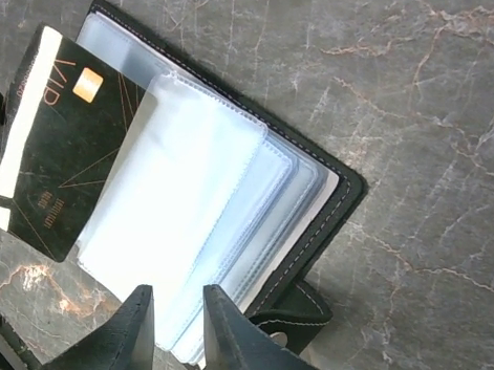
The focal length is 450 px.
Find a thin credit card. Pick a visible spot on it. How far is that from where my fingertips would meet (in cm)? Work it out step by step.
Where the fingertips would meet: pixel (178, 294), depth: about 14.9 cm
Thin credit card: pixel (38, 176), depth: about 18.8 cm
Ahead = object depth - fingertip depth = 18.8 - 14.9 = 3.9 cm
Right of the fingertips: about -5.9 cm
Down from the fingertips: about -4.4 cm
Straight-line distance = sqrt(ahead^2 + right^2 + down^2) = sqrt(3.9^2 + (-5.9)^2 + (-4.4)^2) = 8.3 cm
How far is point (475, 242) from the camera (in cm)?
13.1
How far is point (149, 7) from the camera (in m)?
0.201
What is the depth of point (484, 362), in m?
0.131
